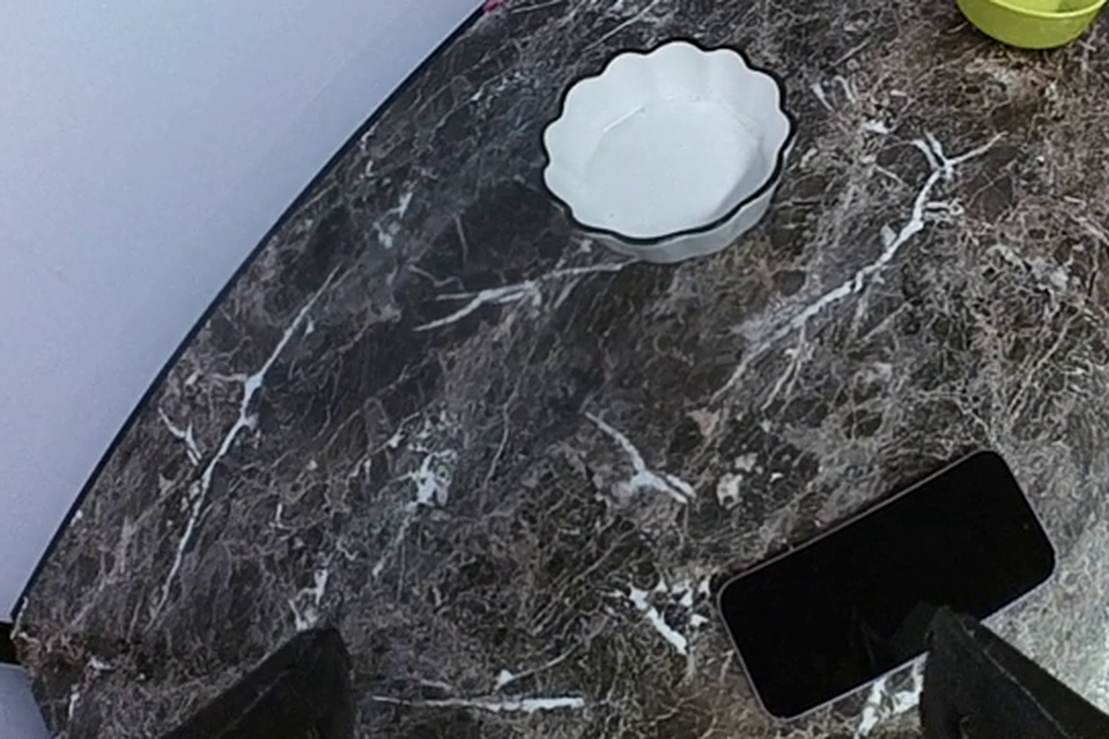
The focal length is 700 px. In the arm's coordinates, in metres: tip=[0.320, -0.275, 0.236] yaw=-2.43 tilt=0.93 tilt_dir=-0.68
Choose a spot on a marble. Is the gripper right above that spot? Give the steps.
Marble: at (460, 435)
Going straight down, the gripper lands at: (752, 652)
Error right in the picture ≈ -0.149 m
Error up in the picture ≈ 0.115 m
Picture right, in the arm's axes = (cos(yaw), sin(yaw)) = (cos(-2.43), sin(-2.43)) = (-0.757, -0.653)
Picture up, in the arm's axes = (-sin(yaw), cos(yaw)) = (0.653, -0.757)
Move = error right × picture right + error up × picture up = -0.149 × (-0.757, -0.653) + 0.115 × (0.653, -0.757) = (0.188, 0.010) m
New position = tip + move = (0.320, -0.275) + (0.188, 0.010) = (0.508, -0.265) m
Distance to move = √(0.188² + 0.010²) = 0.188 m
Lined up (within 0.02 m)? 0.188 ≥ 0.02, so no
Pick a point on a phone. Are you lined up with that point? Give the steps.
Phone: at (828, 615)
Going straight down, the gripper lands at: (752, 652)
Error right in the picture ≈ 0.034 m
Error up in the picture ≈ 0.014 m
Picture right, in the arm's axes = (cos(yaw), sin(yaw)) = (cos(-2.43), sin(-2.43)) = (-0.757, -0.653)
Picture up, in the arm's axes = (-sin(yaw), cos(yaw)) = (0.653, -0.757)
Move = error right × picture right + error up × picture up = 0.034 × (-0.757, -0.653) + 0.014 × (0.653, -0.757) = (-0.017, -0.033) m
New position = tip + move = (0.320, -0.275) + (-0.017, -0.033) = (0.303, -0.308) m
Distance to move = √((-0.017)² + (-0.033)²) = 0.037 m
Lined up (within 0.02 m)? 0.037 ≥ 0.02, so no
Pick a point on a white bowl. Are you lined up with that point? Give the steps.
White bowl: at (664, 145)
Going straight down, the gripper lands at: (752, 652)
Error right in the picture ≈ -0.027 m
Error up in the picture ≈ 0.276 m
Picture right, in the arm's axes = (cos(yaw), sin(yaw)) = (cos(-2.43), sin(-2.43)) = (-0.757, -0.653)
Picture up, in the arm's axes = (-sin(yaw), cos(yaw)) = (0.653, -0.757)
Move = error right × picture right + error up × picture up = -0.027 × (-0.757, -0.653) + 0.276 × (0.653, -0.757) = (0.201, -0.191) m
New position = tip + move = (0.320, -0.275) + (0.201, -0.191) = (0.521, -0.466) m
Distance to move = √(0.201² + (-0.191)²) = 0.277 m
Lined up (within 0.02 m)? 0.277 ≥ 0.02, so no
